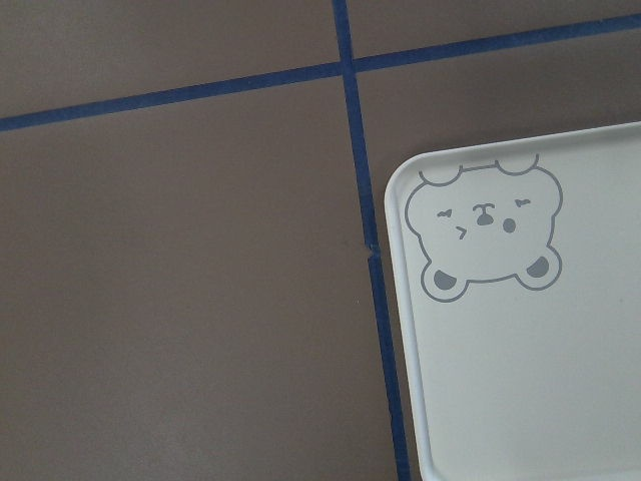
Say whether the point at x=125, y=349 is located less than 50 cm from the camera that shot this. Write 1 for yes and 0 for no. 1
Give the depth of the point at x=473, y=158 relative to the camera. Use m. 0.338 m.
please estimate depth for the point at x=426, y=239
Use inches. 13.6 in.
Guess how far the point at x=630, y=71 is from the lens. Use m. 0.330 m.
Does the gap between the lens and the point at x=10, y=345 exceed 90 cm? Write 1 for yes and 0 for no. 0
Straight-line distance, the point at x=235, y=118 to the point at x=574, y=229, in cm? 26.2 cm.
